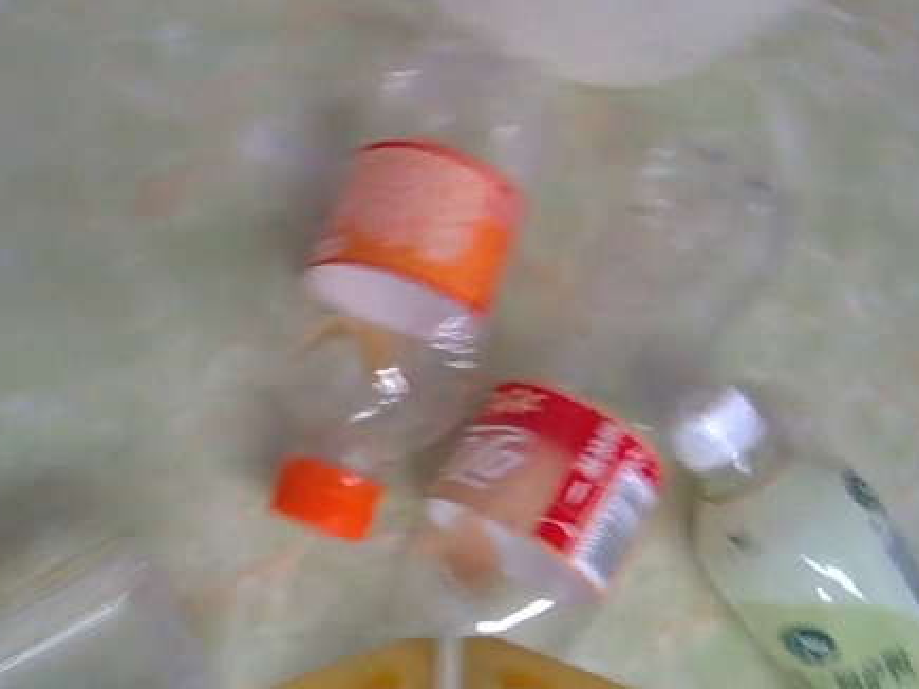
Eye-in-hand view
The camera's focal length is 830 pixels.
Query: How wide is the white cap at (723, 430), for grasping purposes? Round it. Spell it out.
Result: two centimetres
Query: Please tell me the depth of the white cap at (723, 430) as seen from the camera. Round it. Spell it out.
Result: twenty-eight centimetres
Query: how big is the white cap at (723, 430) lengthwise
Round it. Spell it out.
Result: three centimetres
